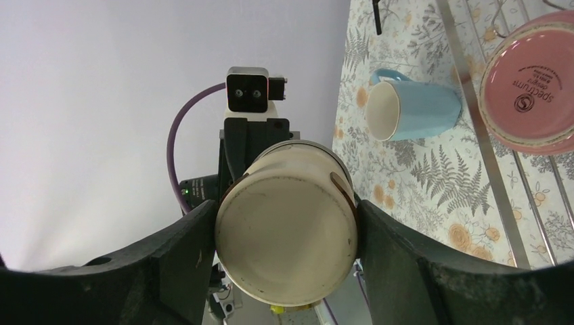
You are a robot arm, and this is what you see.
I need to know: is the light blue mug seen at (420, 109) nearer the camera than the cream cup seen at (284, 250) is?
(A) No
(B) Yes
(A) No
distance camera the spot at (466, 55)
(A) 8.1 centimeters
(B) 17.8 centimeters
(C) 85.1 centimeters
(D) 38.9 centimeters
(D) 38.9 centimeters
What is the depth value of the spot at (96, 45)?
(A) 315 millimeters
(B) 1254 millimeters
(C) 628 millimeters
(C) 628 millimeters
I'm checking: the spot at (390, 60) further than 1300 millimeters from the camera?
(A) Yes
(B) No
(B) No
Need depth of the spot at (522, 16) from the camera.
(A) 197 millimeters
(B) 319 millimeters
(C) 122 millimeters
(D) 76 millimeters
(B) 319 millimeters
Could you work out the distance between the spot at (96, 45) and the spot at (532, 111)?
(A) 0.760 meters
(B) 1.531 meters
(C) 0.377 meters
(A) 0.760 meters
